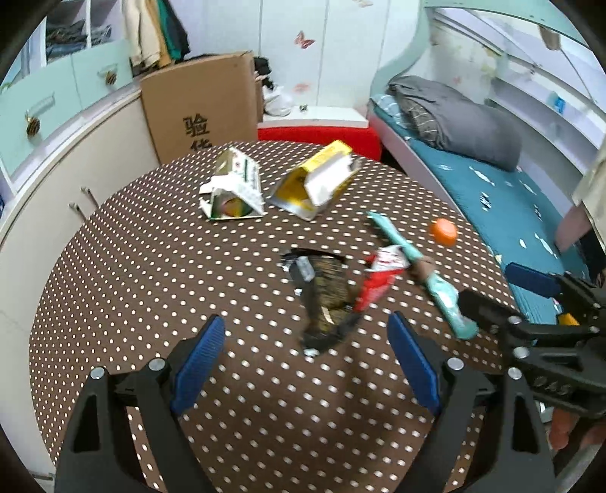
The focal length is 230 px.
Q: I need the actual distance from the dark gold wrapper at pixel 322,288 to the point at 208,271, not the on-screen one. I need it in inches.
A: 3.9 inches
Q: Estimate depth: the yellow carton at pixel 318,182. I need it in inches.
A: 8.0 inches
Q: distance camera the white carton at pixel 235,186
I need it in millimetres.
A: 197 millimetres
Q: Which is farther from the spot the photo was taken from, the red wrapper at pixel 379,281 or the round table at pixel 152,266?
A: the round table
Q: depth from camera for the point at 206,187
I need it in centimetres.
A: 25.2 centimetres
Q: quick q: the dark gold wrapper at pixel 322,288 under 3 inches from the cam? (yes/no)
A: no
